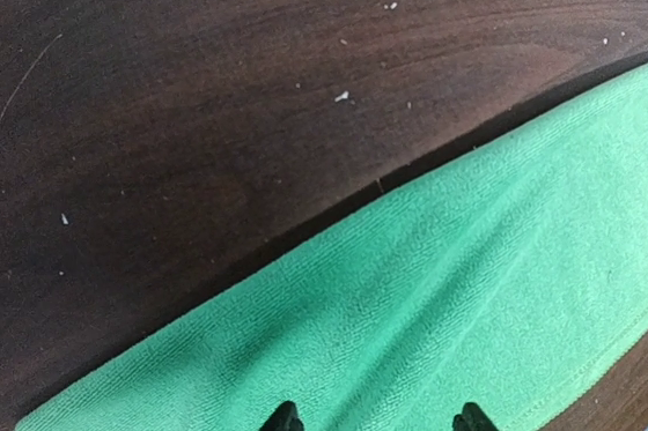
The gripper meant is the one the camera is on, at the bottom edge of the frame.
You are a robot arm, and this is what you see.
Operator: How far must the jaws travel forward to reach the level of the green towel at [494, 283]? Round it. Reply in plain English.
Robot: Ignoring sideways offset, the green towel at [494, 283] is ahead of the fingertips along the gripper's pointing direction by 3 inches.
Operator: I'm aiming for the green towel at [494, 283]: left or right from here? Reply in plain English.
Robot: In the photo, the green towel at [494, 283] is found to the right of the gripper.
